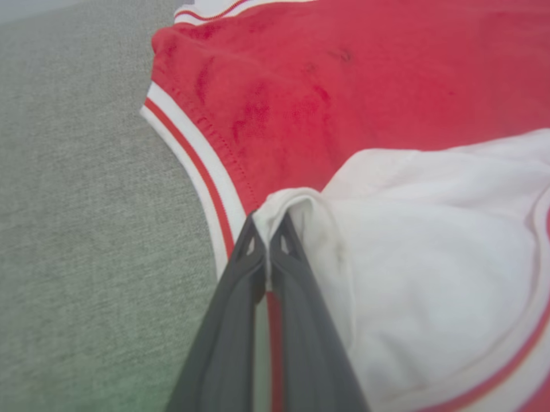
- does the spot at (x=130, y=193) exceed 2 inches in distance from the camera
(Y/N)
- Y
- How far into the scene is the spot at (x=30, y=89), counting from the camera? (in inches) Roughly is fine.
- 7 inches
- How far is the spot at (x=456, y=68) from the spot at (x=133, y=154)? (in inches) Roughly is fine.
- 7 inches
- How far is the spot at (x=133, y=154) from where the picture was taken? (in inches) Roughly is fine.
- 5 inches
